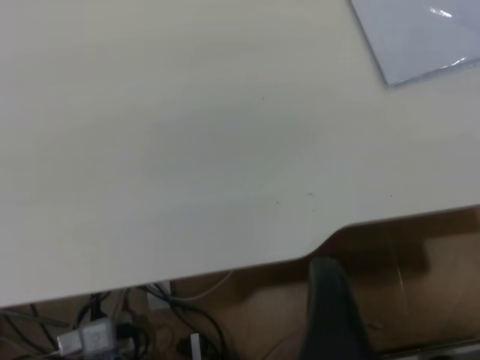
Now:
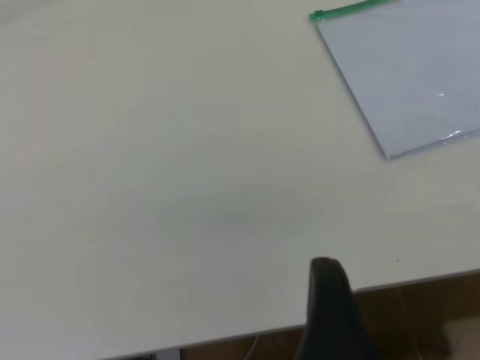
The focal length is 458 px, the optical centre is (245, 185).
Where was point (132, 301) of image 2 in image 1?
[119, 232]
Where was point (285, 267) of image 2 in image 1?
[275, 201]
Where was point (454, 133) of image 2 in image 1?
[460, 60]
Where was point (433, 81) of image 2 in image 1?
[443, 0]
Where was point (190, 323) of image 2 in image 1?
[178, 256]
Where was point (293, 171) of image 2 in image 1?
[287, 99]
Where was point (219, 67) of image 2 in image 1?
out of view
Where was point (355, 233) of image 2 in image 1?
[348, 167]
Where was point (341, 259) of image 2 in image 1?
[333, 194]
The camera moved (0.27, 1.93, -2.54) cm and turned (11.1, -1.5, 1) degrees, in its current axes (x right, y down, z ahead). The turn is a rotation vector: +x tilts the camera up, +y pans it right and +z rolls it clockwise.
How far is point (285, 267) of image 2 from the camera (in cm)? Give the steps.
In image 1: (275, 201)
Lens distortion: small
With the camera's turn undone = (275, 201) rotated by (-11.1, 1.5, -1) degrees = (289, 291)
Disparity in y = 291 − 267 = 24 px
Pixels from centre = 291 − 185 = 106 px
Depth = (focal length × move down − pixels from centre × move ahead) ÷ disparity = (458 × 1.93 − 106 × (-2.54)) ÷ 24 = (883.94 − (-269.24)) ÷ 24 = 1153.18 ÷ 24 = 48.0 cm
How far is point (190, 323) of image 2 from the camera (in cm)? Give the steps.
In image 1: (178, 256)
Lens distortion: small
With the camera's turn undone = (178, 256) rotated by (-11.1, 1.5, -1) degrees = (189, 352)
Disparity in y = 352 − 323 = 29 px
Pixels from centre = 352 − 185 = 167 px
Depth = (focal length × move down − pixels from centre × move ahead) ÷ disparity = (458 × 1.93 − 167 × (-2.54)) ÷ 29 = (883.94 − (-424.18)) ÷ 29 = 1308.12 ÷ 29 = 45.1 cm
